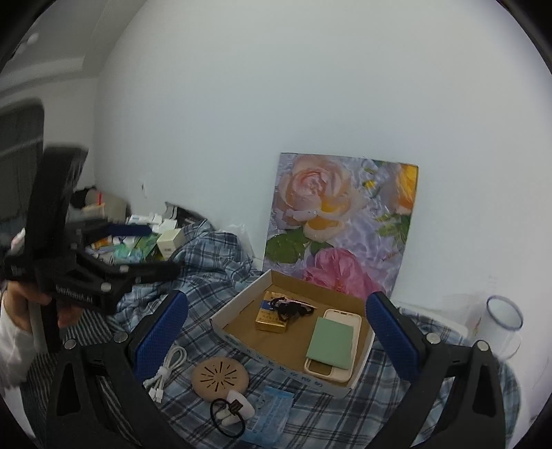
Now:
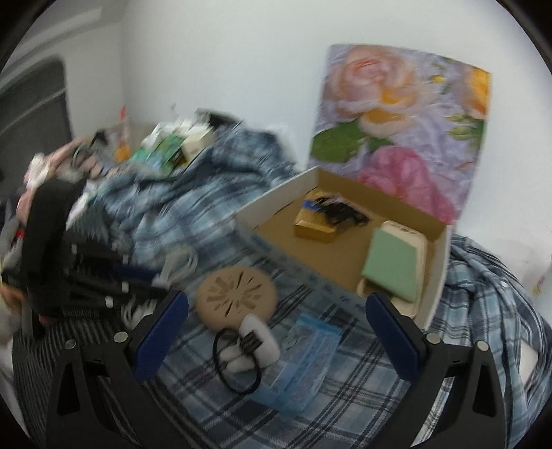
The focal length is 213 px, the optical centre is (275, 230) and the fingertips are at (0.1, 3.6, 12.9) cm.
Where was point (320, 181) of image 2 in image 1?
[274, 280]
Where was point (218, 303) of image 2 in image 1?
[208, 383]
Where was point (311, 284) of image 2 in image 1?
[270, 366]
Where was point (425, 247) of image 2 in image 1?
[360, 324]
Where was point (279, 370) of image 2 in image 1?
[255, 420]
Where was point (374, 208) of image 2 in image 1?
[318, 299]
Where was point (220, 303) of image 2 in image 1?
[210, 383]
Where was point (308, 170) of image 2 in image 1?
[264, 273]
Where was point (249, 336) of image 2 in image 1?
[234, 402]
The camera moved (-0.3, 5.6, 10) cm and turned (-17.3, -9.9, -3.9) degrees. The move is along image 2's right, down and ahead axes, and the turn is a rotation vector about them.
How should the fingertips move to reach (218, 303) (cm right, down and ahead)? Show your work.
In image 1: (208, 383)
Lens distortion: too large to triangulate
Depth ≈ 18.6 cm
Right of the camera ≈ -5.3 cm
Down from the camera ≈ 6.8 cm
From the fingertips = (right, down, depth) − fingertips = (-5.3, 6.8, 18.6) − (0.1, 3.6, 12.9) = (-5.4, 3.2, 5.7) cm
Is that point where the fingertips would close? no
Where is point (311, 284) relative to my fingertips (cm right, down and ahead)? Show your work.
In image 1: (270, 366)
Lens distortion: too large to triangulate
Depth ≈ 20.8 cm
Right of the camera ≈ 3.6 cm
Down from the camera ≈ 5.4 cm
From the fingertips = (right, down, depth) − fingertips = (3.6, 5.4, 20.8) − (0.1, 3.6, 12.9) = (3.5, 1.8, 7.9) cm
Is that point where the fingertips would close? no
